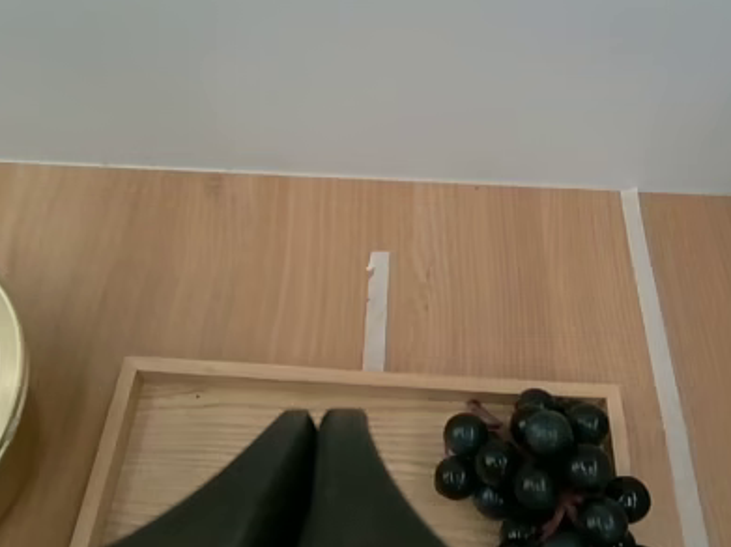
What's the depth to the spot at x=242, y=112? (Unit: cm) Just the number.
44

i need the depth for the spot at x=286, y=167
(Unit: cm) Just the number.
48

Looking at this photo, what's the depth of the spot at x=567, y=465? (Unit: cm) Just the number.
31

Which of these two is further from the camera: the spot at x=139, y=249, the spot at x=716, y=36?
spot at x=139, y=249

